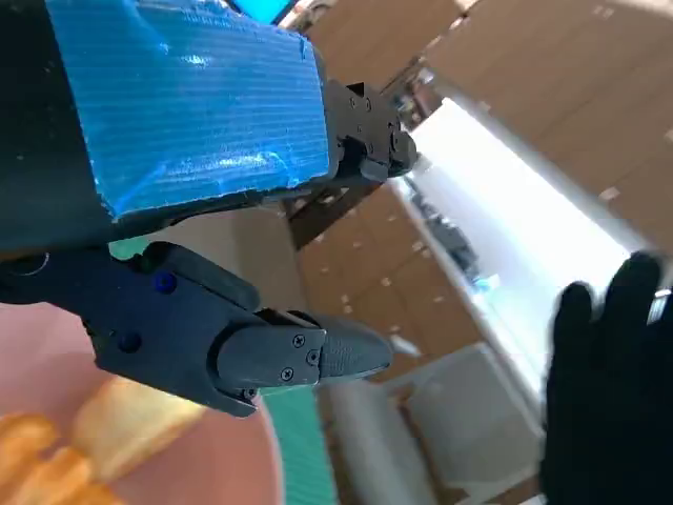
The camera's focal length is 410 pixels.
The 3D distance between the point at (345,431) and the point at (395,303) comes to 86 cm.
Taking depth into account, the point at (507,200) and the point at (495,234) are 23 cm apart.
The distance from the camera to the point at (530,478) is 123 cm.
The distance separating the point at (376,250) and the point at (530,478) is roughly 132 cm.
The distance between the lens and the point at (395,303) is 202 cm.
